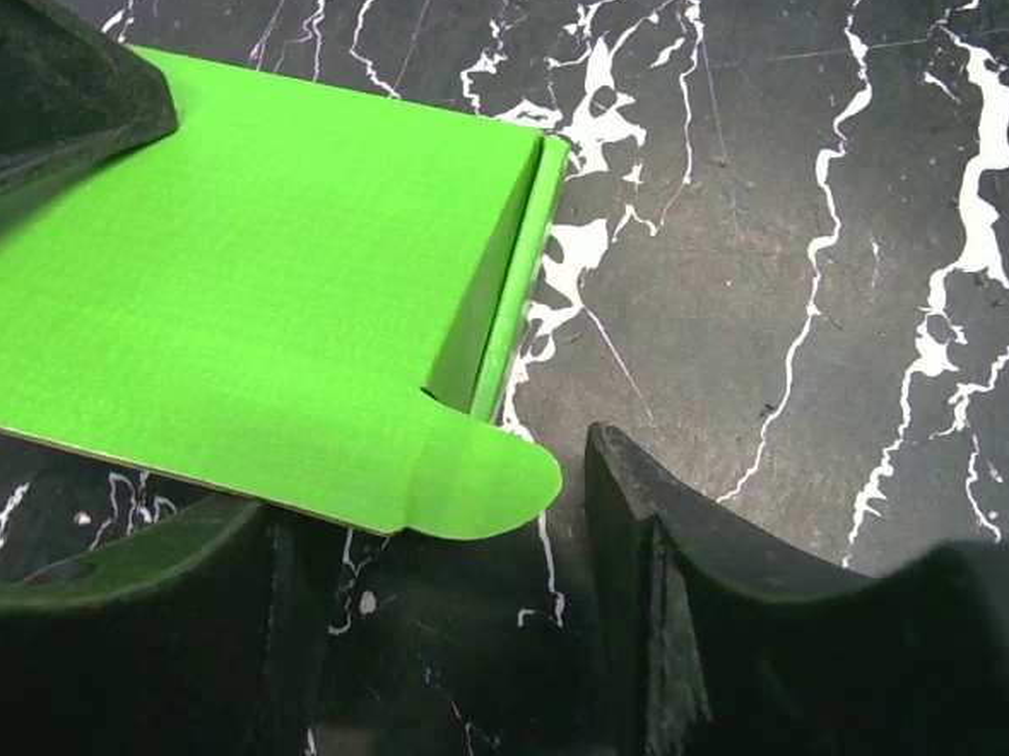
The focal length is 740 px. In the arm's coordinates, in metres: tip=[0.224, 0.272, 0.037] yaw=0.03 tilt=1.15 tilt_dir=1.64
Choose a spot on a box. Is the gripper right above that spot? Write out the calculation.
Box: at (206, 277)
Where the gripper would land: (465, 440)
Gap right in the image ≈ -0.042 m
Gap up in the image ≈ 0.025 m
Image right, in the arm's axes = (cos(yaw), sin(yaw)) = (cos(0.03), sin(0.03)) = (1.000, 0.030)
Image up, in the arm's axes = (-sin(yaw), cos(yaw)) = (-0.030, 1.000)
Move = gap right * image right + gap up * image up = -0.042 * (1.000, 0.030) + 0.025 * (-0.030, 1.000) = (-0.043, 0.024) m
Goal = tip + move = (0.224, 0.272) + (-0.043, 0.024) = (0.181, 0.296) m
Distance to move = sqrt((-0.043)^2 + 0.024^2) = 0.049 m
Lined up (within 0.02 m)? 0.049 >= 0.02, so no
